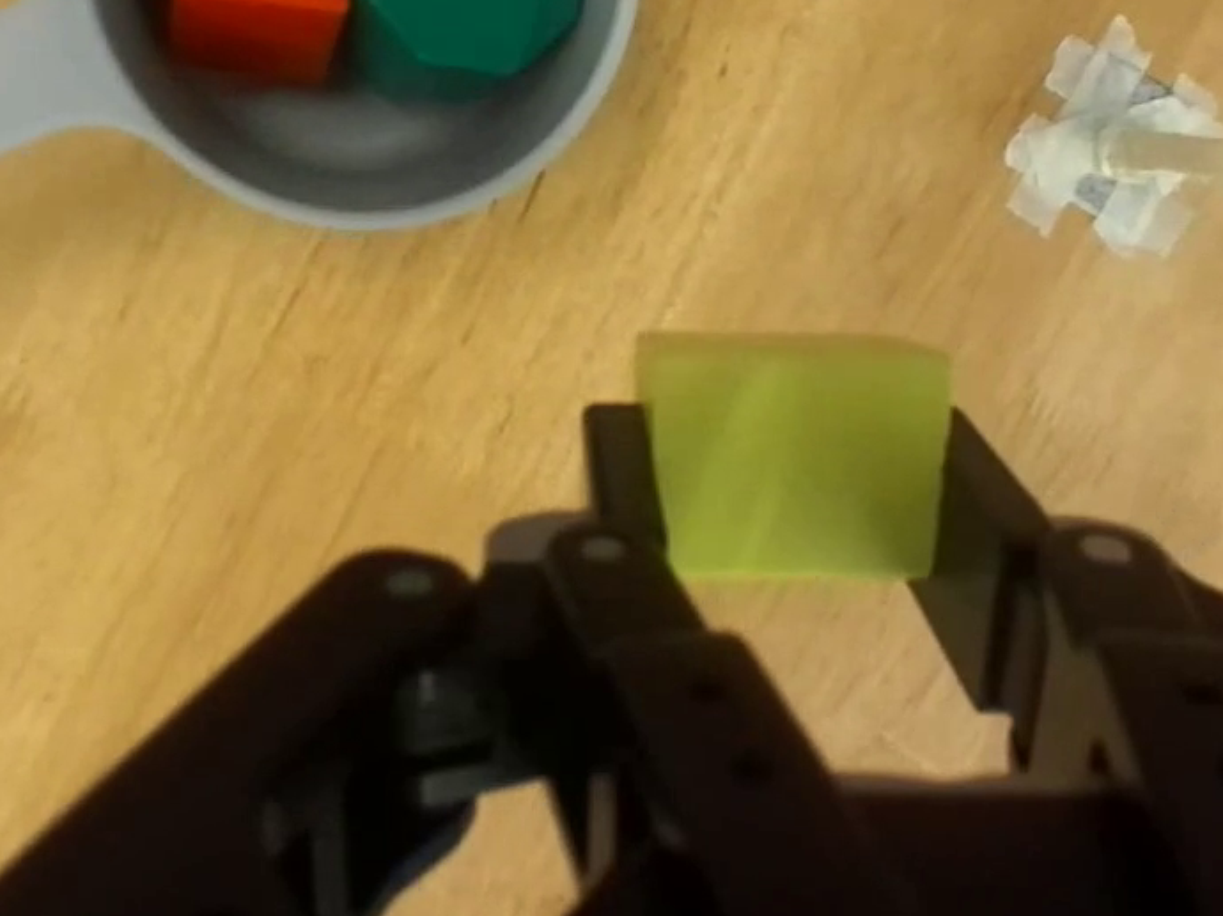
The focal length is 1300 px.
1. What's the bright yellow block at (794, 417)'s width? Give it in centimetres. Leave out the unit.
3.4
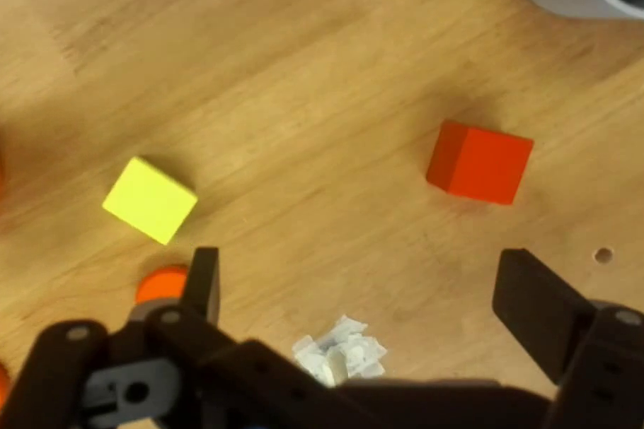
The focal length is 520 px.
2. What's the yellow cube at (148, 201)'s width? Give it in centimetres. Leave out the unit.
3.4
